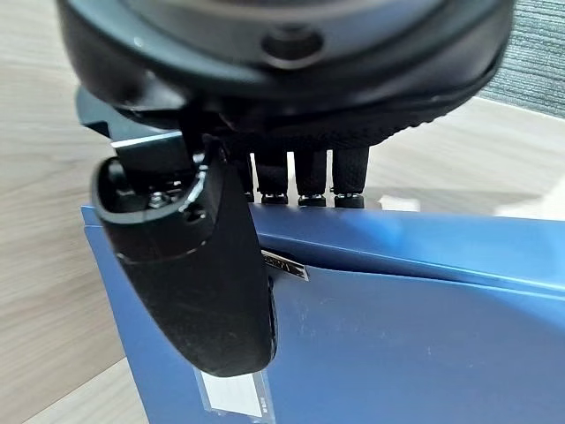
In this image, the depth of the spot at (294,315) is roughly 4.1 inches.
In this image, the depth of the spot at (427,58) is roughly 1.8 inches.
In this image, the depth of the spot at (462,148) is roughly 6.2 inches.
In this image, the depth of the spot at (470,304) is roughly 3.2 inches.
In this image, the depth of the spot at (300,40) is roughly 1.7 inches.
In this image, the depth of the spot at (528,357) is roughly 3.3 inches.
